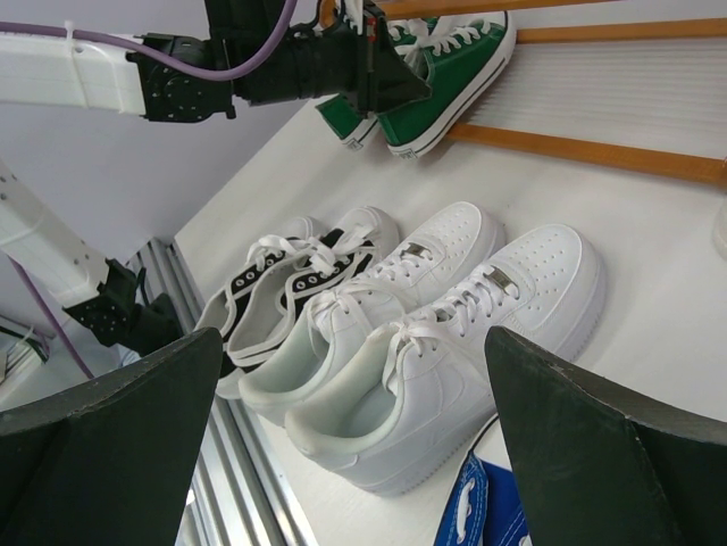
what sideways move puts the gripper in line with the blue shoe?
Right 8.1 centimetres.
